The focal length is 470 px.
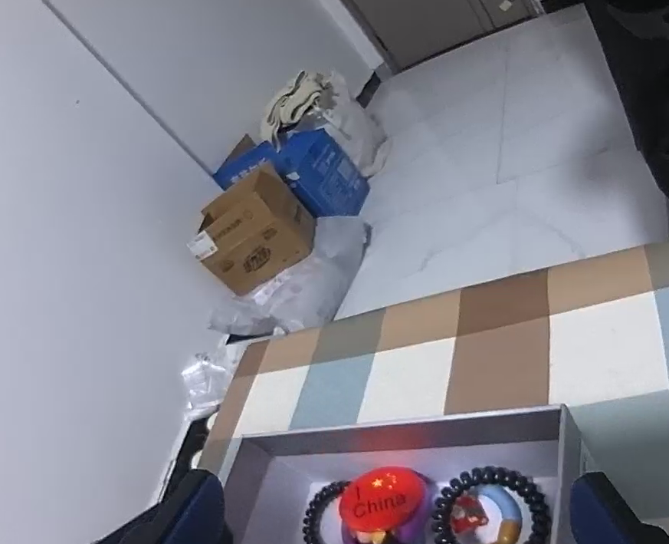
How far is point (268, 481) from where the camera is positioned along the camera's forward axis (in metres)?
0.253

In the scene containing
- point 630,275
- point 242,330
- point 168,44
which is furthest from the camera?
point 168,44

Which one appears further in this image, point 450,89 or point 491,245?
point 450,89

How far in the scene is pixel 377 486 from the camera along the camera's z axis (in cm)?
21.1

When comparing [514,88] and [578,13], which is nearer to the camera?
[514,88]

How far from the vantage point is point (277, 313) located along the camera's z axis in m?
1.119

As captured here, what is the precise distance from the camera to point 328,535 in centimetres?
23.8

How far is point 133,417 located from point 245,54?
134.1 centimetres

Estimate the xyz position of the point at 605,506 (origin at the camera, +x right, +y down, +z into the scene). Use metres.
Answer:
(0.053, 0.045, 0.073)

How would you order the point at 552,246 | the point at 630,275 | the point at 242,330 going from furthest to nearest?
the point at 242,330
the point at 552,246
the point at 630,275

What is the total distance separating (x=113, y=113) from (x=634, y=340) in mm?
1346

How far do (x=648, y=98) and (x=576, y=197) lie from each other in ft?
2.167

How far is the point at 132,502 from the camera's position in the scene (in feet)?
3.131

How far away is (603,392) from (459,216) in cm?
98.6

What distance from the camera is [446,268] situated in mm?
1039

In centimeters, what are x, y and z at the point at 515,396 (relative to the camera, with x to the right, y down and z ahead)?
(9.5, 6.4, 23.0)

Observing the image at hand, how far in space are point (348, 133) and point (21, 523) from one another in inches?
56.49

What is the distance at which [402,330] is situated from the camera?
326 millimetres

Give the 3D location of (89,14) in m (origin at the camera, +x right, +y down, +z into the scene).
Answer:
(-0.766, -0.806, 1.152)

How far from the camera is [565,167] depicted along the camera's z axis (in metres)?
1.023

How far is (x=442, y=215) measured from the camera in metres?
1.188

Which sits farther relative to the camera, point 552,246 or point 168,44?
point 168,44

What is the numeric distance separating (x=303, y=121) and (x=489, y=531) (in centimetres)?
140.1
